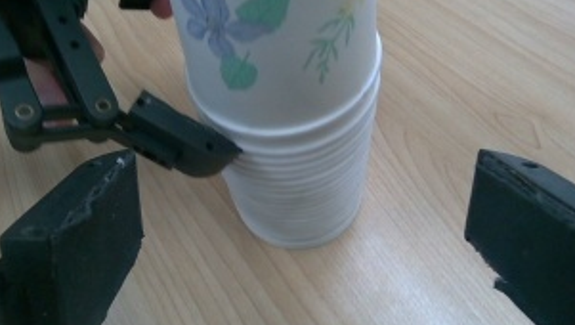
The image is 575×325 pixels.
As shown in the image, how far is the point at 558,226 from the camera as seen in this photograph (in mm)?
71

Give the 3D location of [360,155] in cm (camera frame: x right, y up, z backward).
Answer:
(2.9, 0.3, -17.0)

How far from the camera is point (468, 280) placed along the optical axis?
0.21m

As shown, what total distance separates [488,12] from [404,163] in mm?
144

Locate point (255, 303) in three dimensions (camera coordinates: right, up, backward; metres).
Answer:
(-0.017, -0.071, -0.212)

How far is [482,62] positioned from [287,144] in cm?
19.9

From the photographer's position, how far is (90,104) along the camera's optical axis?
0.13 meters

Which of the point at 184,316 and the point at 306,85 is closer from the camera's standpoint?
the point at 306,85

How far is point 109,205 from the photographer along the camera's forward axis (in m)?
0.08

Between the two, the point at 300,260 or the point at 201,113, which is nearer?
the point at 201,113

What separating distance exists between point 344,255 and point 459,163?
0.09 metres

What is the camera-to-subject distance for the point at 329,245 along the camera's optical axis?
22.5cm

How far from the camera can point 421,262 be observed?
0.709 feet

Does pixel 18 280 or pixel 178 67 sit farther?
pixel 178 67

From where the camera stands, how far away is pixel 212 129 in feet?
0.47

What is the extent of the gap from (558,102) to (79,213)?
278 mm

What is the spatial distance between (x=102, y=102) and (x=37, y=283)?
0.263 ft

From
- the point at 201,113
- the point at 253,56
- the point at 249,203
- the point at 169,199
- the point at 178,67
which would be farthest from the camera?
the point at 178,67

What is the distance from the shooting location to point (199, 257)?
0.23 metres

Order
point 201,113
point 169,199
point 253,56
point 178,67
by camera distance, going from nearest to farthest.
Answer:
point 253,56, point 201,113, point 169,199, point 178,67

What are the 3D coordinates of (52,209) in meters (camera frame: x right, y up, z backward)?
(-0.040, -0.008, -0.068)

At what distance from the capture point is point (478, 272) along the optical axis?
0.694ft

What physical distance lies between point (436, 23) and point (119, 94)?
0.23 metres
